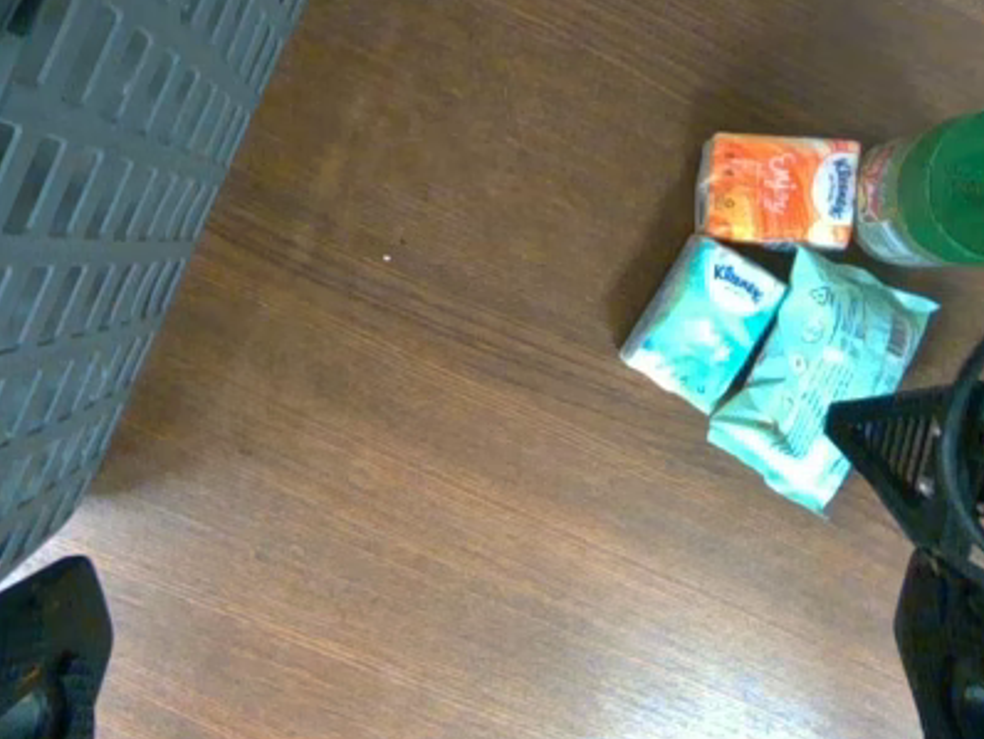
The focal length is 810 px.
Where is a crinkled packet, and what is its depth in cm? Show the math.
Location: (844, 339)
Edges: (766, 477), (871, 275)
Apparent span = sqrt((871 - 766)^2 + (477 - 275)^2) = 228 px
True span: about 11.2 cm
Distance = focal length * true span / apparent span = 810 * 11.2 / 228 = 39.8 cm
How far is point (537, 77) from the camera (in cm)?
41.5
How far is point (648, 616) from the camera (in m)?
0.427
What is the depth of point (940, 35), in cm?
42.0
